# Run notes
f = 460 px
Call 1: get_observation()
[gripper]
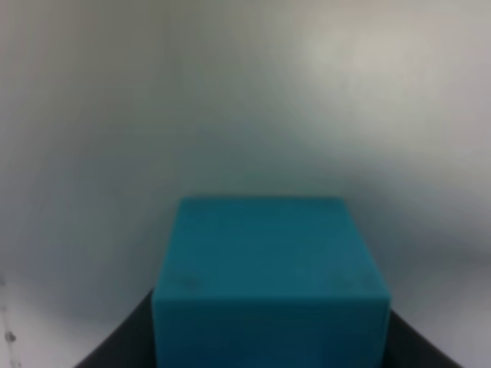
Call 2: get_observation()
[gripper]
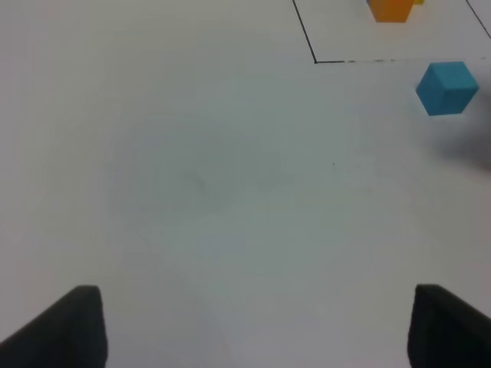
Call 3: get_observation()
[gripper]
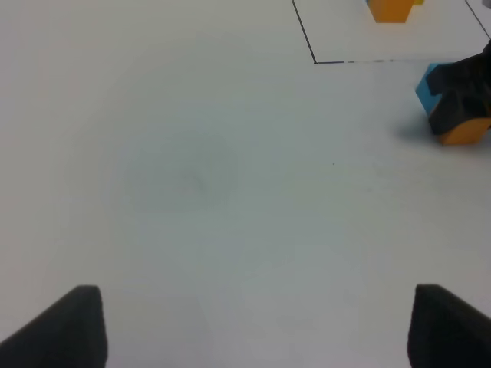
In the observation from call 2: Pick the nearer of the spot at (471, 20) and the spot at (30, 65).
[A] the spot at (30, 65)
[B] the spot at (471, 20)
[A] the spot at (30, 65)
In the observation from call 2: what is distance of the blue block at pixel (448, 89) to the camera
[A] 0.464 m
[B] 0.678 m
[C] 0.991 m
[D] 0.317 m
[A] 0.464 m
